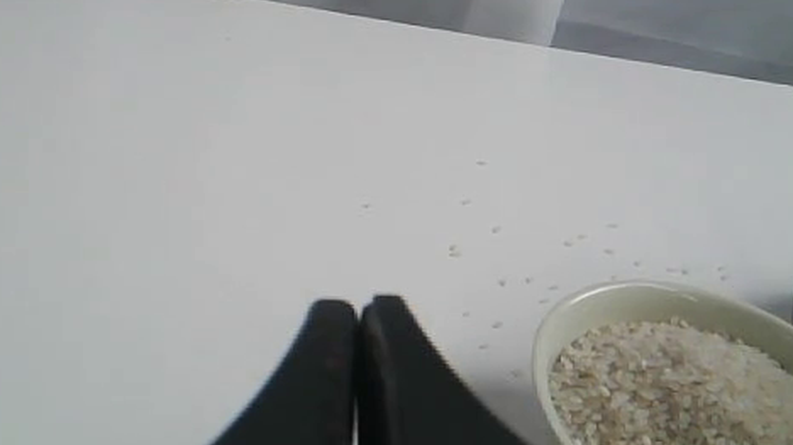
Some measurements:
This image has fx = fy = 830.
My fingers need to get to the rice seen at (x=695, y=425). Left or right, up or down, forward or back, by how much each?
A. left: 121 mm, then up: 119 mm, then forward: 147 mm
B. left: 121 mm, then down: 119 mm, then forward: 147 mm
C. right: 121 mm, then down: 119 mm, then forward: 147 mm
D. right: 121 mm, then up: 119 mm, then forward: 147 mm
C. right: 121 mm, then down: 119 mm, then forward: 147 mm
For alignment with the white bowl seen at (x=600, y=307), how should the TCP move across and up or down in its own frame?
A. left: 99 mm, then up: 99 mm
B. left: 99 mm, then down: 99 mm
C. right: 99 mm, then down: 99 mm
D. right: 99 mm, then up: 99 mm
C. right: 99 mm, then down: 99 mm
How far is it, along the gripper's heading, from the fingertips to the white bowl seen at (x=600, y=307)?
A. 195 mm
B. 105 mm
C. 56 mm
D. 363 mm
A. 195 mm
